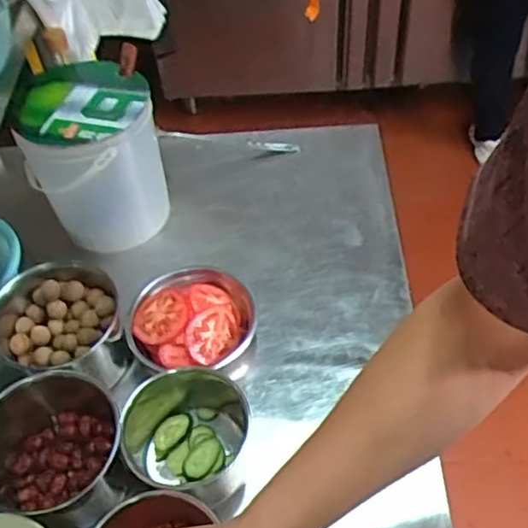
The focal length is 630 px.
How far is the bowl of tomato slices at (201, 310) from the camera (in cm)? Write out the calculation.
Opposite edges: (129, 320), (256, 320)
Actual size ≈ 16.2 cm
Apparent size = 256 - 129 = 127 px
Distance = focal length × actual size / apparent size = 630 × 16.2 / 127 = 80.4 cm
